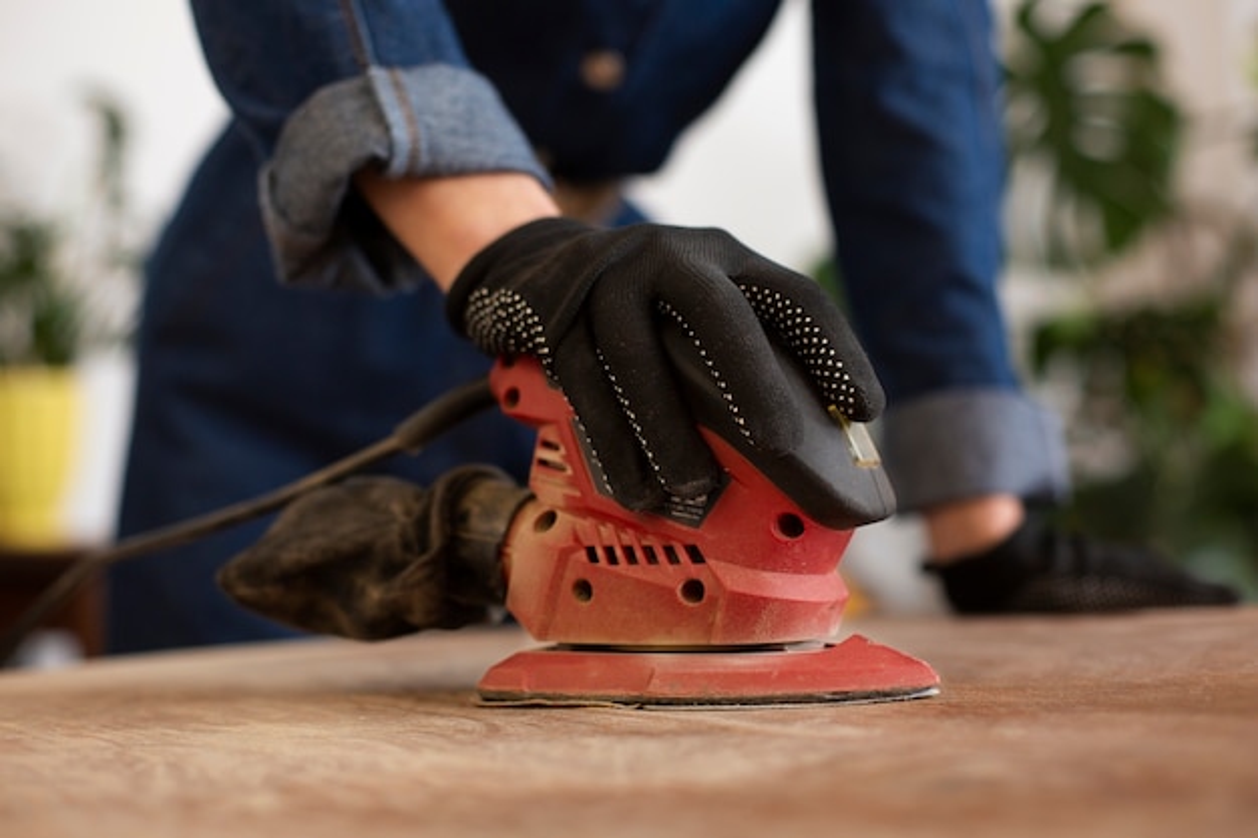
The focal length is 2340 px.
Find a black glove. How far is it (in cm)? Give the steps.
Location: (630, 360)
Edges: (457, 284), (883, 400)
Apparent size = sqrt((883 - 457)^2 + (400 - 284)^2) = 442 px
Actual size: about 14.2 cm
Distance = focal length * actual size / apparent size = 2340 * 14.2 / 442 = 75.2 cm
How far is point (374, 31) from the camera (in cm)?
86.4
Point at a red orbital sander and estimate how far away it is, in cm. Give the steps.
Location: (692, 567)
Edges: (503, 551), (937, 676)
Apparent size = sqrt((937 - 503)^2 + (676 - 551)^2) = 452 px
Actual size: about 14.8 cm
Distance = focal length * actual size / apparent size = 2340 * 14.8 / 452 = 76.6 cm
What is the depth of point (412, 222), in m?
0.87
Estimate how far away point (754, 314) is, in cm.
74.4
